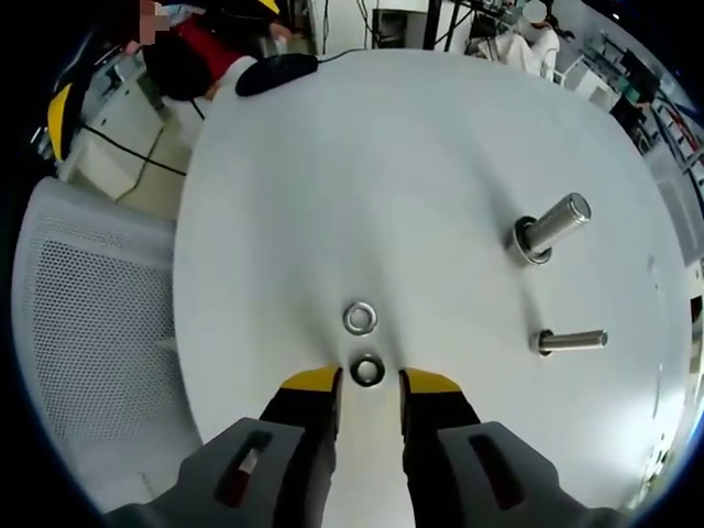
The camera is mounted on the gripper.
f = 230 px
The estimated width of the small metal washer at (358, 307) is 0.7 inches.
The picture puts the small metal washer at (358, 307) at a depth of 5.2 inches.
